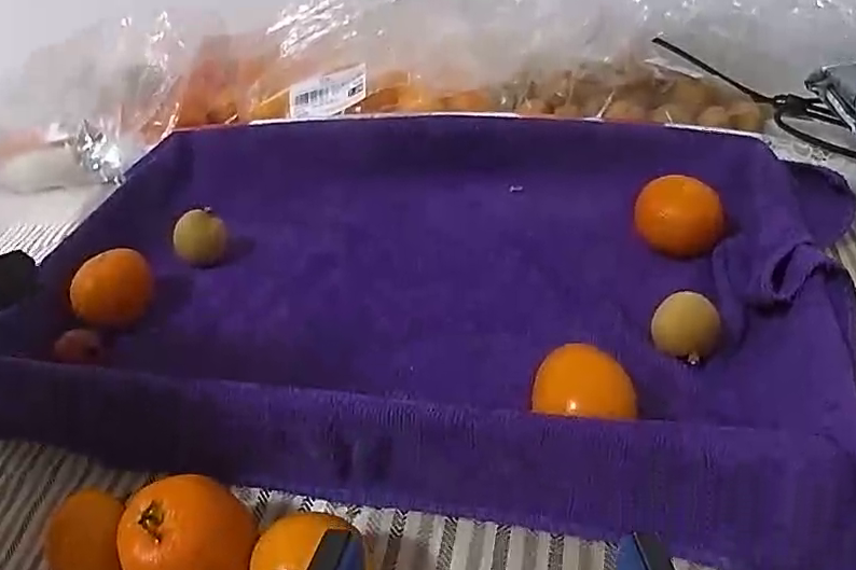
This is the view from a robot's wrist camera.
will need to grip the small round tan fruit at x=684, y=323, how wide is it
(in mm)
Answer:
25 mm.
depth from camera for the small round tan fruit at x=684, y=323
(in mm)
Answer:
221 mm.
Looking at this photo, what's the depth of the oval orange fruit at x=187, y=538 in mm?
Answer:
159 mm.
